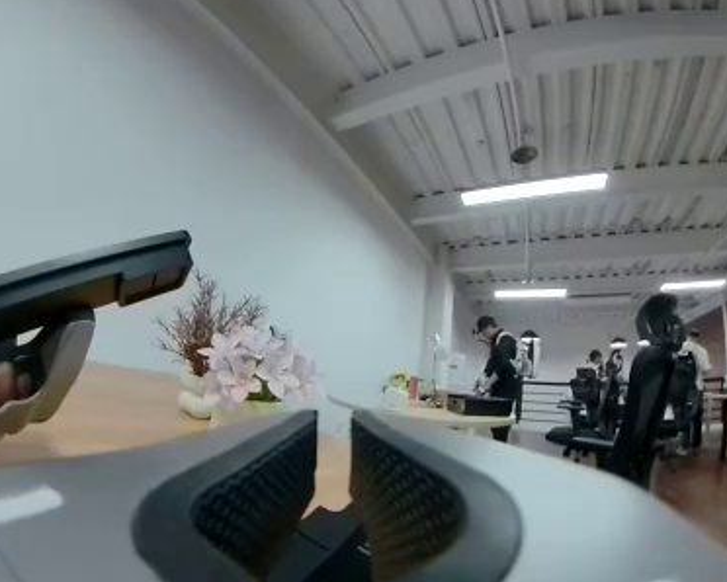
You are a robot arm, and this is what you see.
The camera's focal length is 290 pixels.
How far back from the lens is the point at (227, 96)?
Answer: The point at (227, 96) sits about 54.8 in away.
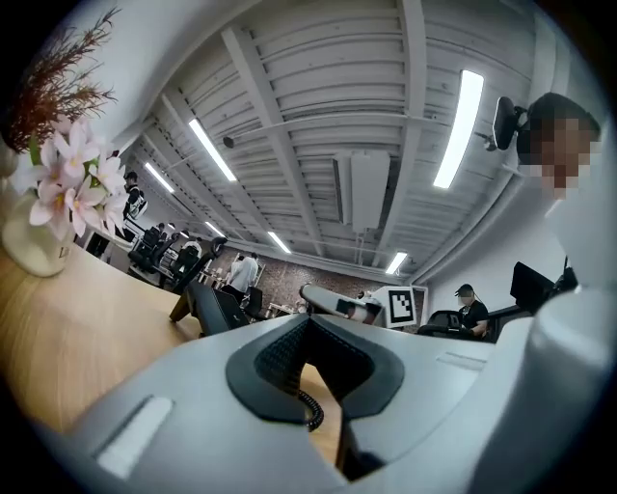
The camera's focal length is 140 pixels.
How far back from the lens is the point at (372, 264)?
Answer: The point at (372, 264) sits about 147.8 in away.
